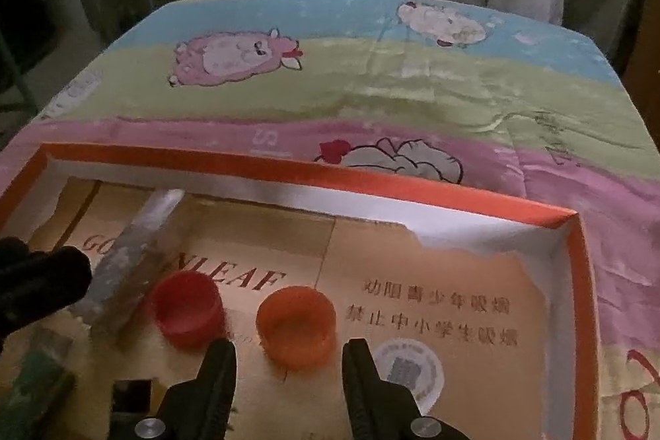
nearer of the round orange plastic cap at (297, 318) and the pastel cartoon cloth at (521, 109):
the round orange plastic cap
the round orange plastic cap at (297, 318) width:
1.2 inches
